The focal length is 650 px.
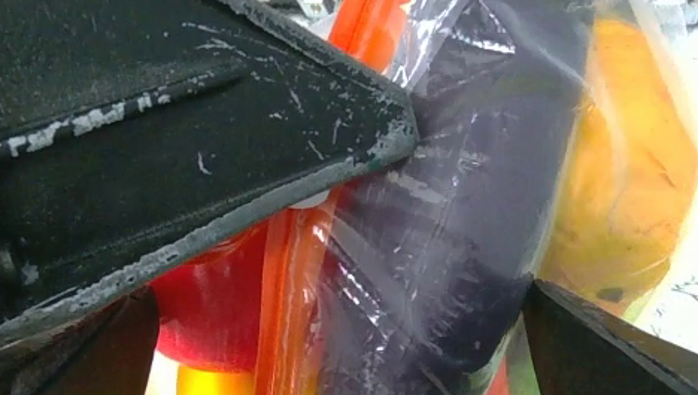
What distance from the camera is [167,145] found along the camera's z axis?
0.10 meters

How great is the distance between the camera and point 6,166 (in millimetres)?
85

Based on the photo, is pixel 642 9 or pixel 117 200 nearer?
pixel 117 200

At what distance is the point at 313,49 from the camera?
0.357 feet

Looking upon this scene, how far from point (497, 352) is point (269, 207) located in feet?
0.19

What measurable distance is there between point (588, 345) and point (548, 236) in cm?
2.6

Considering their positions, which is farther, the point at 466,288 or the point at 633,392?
the point at 466,288

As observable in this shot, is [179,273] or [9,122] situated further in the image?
[179,273]

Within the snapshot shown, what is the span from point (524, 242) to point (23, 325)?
0.09 metres

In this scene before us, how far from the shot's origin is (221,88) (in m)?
0.10

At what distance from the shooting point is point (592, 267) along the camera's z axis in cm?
14.7

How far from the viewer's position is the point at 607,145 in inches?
5.43

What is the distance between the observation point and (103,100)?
0.305 ft

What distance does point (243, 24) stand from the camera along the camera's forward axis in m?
0.10

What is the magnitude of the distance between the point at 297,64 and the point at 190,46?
1.8cm

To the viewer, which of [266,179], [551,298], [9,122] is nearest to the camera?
[9,122]

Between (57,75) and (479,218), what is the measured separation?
7.6 cm

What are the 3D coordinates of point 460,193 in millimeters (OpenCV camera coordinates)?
(21, -1, 122)

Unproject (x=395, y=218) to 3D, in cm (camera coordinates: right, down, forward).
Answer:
(0.9, 0.4, 12.3)

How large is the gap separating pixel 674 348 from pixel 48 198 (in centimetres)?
9.7

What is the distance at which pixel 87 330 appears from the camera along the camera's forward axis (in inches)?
4.40

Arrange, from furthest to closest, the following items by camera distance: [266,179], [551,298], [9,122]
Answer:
[551,298] → [266,179] → [9,122]

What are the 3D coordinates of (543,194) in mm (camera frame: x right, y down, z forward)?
(38, 0, 125)
